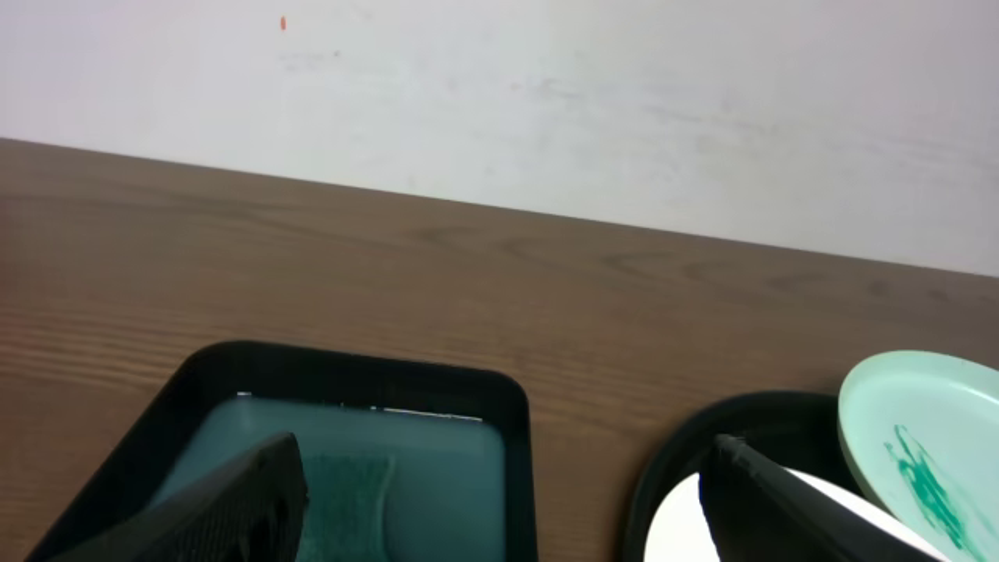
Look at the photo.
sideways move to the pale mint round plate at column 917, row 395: 11.7 in right.
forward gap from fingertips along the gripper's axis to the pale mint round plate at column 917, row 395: 8.6 in.
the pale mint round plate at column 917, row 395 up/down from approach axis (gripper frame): 6.3 in down.
